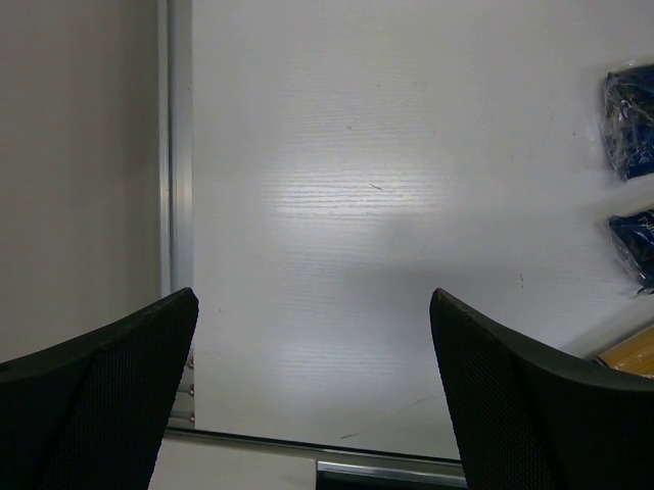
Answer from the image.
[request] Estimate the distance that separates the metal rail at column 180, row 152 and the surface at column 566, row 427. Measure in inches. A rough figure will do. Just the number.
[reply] 15
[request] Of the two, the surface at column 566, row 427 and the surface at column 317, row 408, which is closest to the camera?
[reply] surface at column 566, row 427
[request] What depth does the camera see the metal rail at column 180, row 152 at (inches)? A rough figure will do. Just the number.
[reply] 15
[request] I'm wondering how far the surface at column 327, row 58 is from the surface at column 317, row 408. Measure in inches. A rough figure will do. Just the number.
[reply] 13
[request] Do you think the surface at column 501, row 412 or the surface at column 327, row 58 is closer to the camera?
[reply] surface at column 501, row 412
